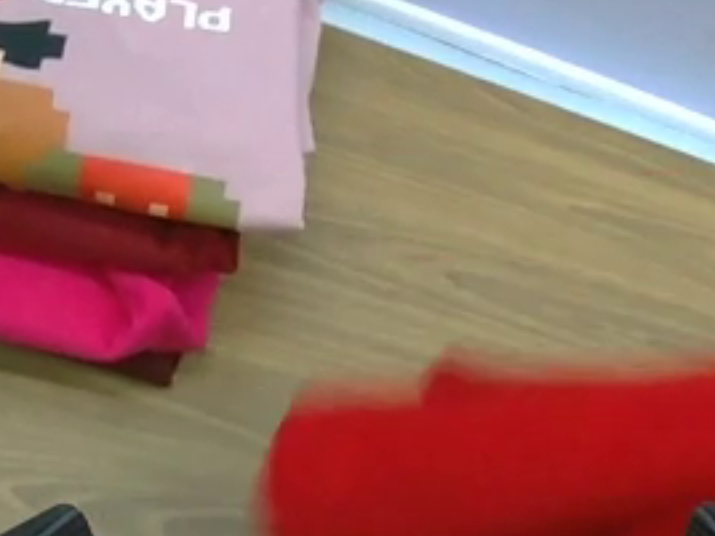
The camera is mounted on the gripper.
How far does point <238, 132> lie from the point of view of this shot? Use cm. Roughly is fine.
43 cm
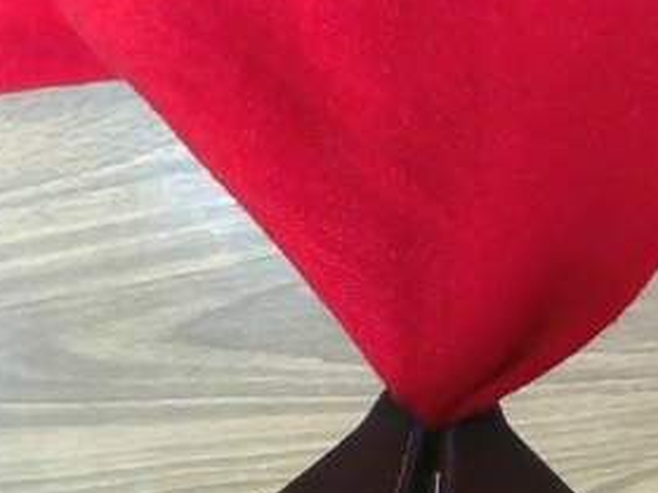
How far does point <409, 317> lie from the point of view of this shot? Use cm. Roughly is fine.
14 cm
